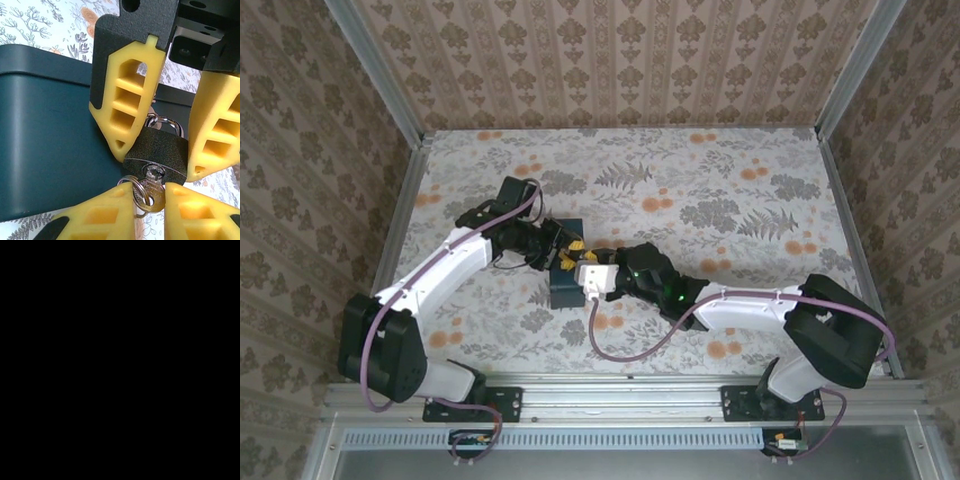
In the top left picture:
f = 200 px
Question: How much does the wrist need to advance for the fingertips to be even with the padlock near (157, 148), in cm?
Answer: 1.4

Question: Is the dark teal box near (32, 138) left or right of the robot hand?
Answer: left

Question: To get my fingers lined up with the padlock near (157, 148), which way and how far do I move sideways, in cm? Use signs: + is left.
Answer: -0.5

